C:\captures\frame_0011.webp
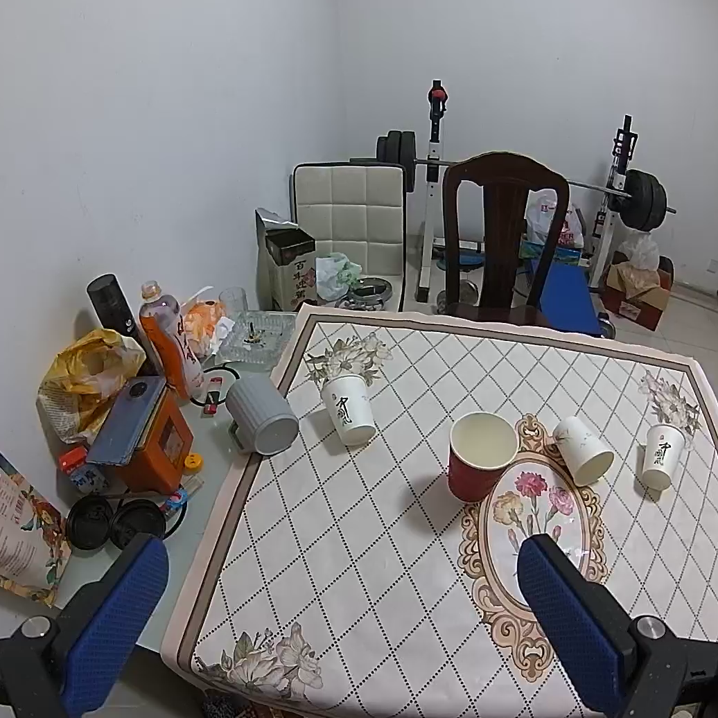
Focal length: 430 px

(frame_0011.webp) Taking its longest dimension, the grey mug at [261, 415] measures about 12.5 centimetres.
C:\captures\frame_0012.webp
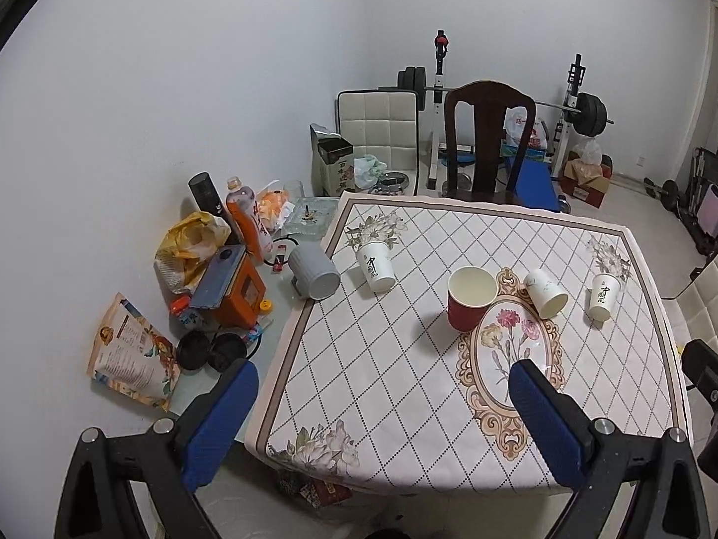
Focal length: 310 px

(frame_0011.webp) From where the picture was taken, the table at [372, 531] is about 53.3 centimetres away.
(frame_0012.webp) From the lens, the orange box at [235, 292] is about 52.1 centimetres away.
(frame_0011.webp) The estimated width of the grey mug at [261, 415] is 8.3 centimetres.
